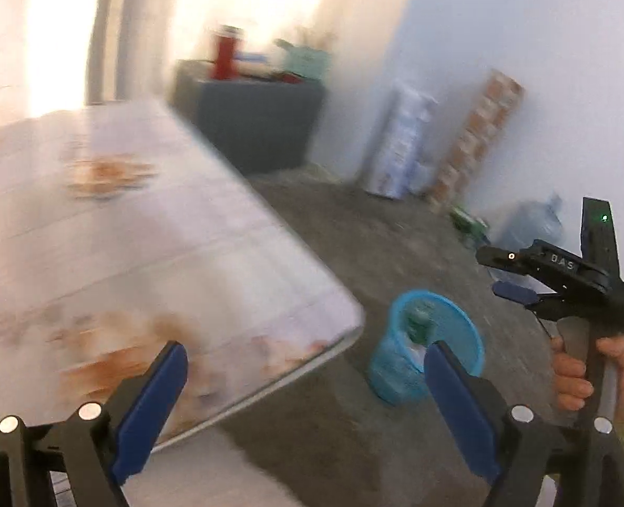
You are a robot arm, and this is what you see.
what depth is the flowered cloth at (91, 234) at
About 24.5 cm.
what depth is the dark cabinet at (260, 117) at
About 103.9 cm.
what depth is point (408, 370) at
About 59.7 cm.
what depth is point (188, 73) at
About 87.9 cm.
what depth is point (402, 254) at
About 114.5 cm.
